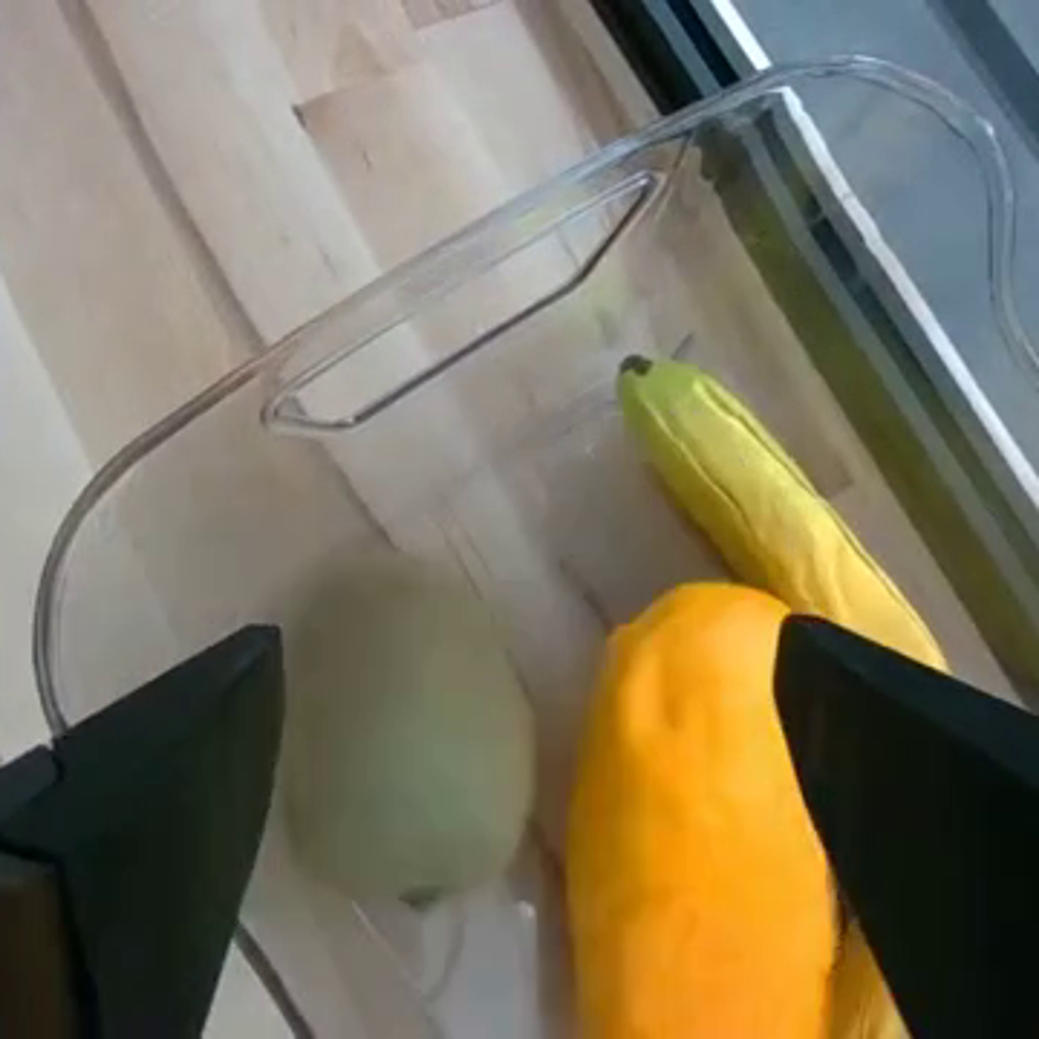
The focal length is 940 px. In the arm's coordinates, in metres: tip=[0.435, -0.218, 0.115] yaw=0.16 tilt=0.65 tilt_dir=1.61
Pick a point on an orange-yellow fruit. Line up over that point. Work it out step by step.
Orange-yellow fruit: pixel (699, 780)
Going straight down, the gripper lands at: (463, 729)
Offset right in the picture ≈ 0.041 m
Offset up in the picture ≈ -0.012 m
Picture right, in the arm's axes = (cos(yaw), sin(yaw)) = (cos(0.16), sin(0.16)) = (0.987, 0.159)
Picture up, in the arm's axes = (-sin(yaw), cos(yaw)) = (-0.159, 0.987)
Move = offset right × picture right + offset up × picture up = 0.041 × (0.987, 0.159) + (-0.012) × (-0.159, 0.987) = (0.042, -0.005) m
Target = tip + move = (0.435, -0.218) + (0.042, -0.005) = (0.477, -0.223) m
Distance to move = √(0.042² + (-0.005)²) = 0.042 m
Lined up before the move (within 0.02 m)? 0.042 ≥ 0.02, so no
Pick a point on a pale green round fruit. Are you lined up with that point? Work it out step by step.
Pale green round fruit: pixel (414, 757)
Going straight down, the gripper lands at: (463, 729)
Offset right in the picture ≈ -0.011 m
Offset up in the picture ≈ -0.006 m
Picture right, in the arm's axes = (cos(yaw), sin(yaw)) = (cos(0.16), sin(0.16)) = (0.987, 0.159)
Picture up, in the arm's axes = (-sin(yaw), cos(yaw)) = (-0.159, 0.987)
Move = offset right × picture right + offset up × picture up = -0.011 × (0.987, 0.159) + (-0.006) × (-0.159, 0.987) = (-0.010, -0.008) m
Target = tip + move = (0.435, -0.218) + (-0.010, -0.008) = (0.425, -0.226) m
Distance to move = √((-0.010)² + (-0.008)²) = 0.013 m
Lined up (within 0.02 m)? 0.013 < 0.02, so yes
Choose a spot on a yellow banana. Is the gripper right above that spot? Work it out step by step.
Yellow banana: pixel (757, 492)
Going straight down, the gripper lands at: (463, 729)
Offset right in the picture ≈ 0.063 m
Offset up in the picture ≈ 0.051 m
Picture right, in the arm's axes = (cos(yaw), sin(yaw)) = (cos(0.16), sin(0.16)) = (0.987, 0.159)
Picture up, in the arm's axes = (-sin(yaw), cos(yaw)) = (-0.159, 0.987)
Move = offset right × picture right + offset up × picture up = 0.063 × (0.987, 0.159) + 0.051 × (-0.159, 0.987) = (0.054, 0.060) m
Target = tip + move = (0.435, -0.218) + (0.054, 0.060) = (0.489, -0.158) m
Distance to move = √(0.054² + 0.060²) = 0.081 m
Lined up (within 0.02 m)? 0.081 ≥ 0.02, so no
